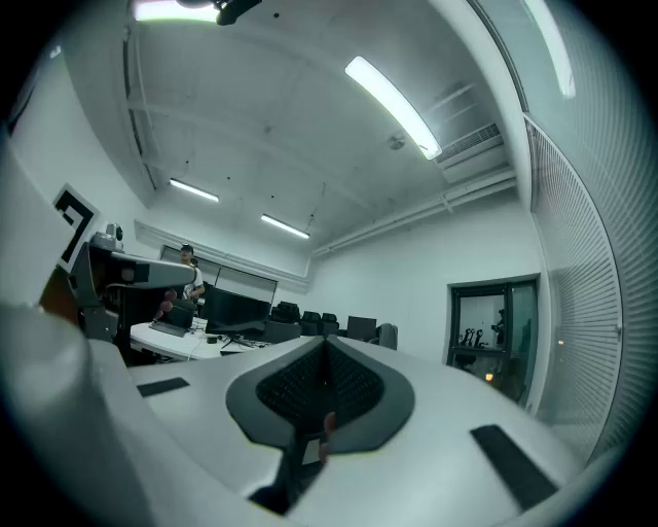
From where the picture was taken, the surface at (258, 240) is about 4.2 m away.
The scene depth at the surface at (193, 241) is 3.1 m.
A string stretched from the surface at (324, 266) to the surface at (384, 300) would measure 2.4 m.
In this photo, of the surface at (337, 273) and the surface at (324, 266), the one closer to the camera is the surface at (337, 273).
